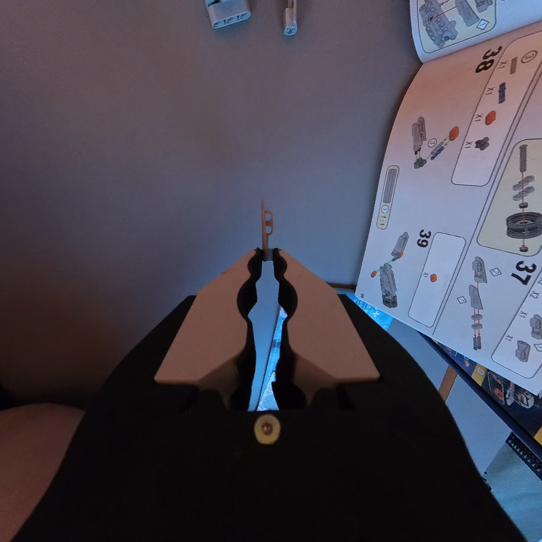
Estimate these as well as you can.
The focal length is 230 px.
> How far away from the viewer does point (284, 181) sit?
0.177m
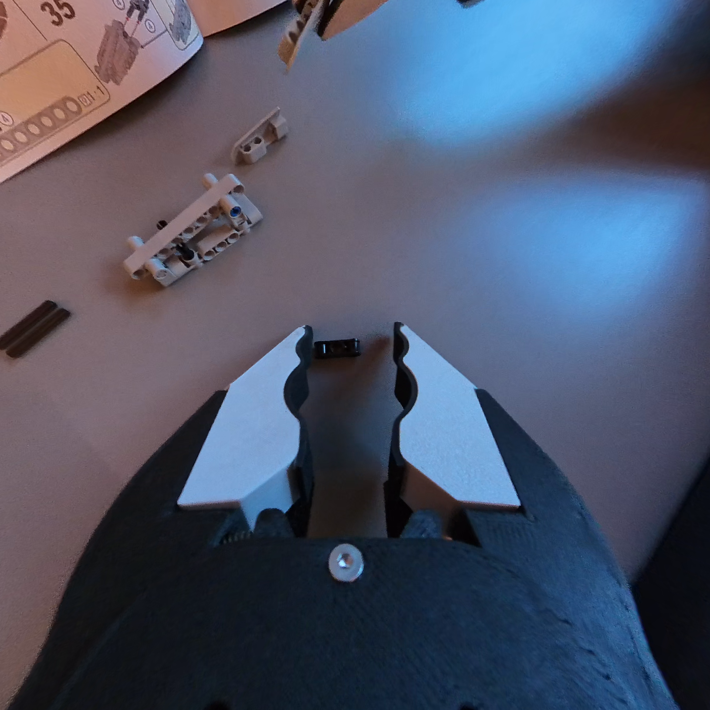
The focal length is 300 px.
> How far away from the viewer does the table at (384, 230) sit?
0.171m
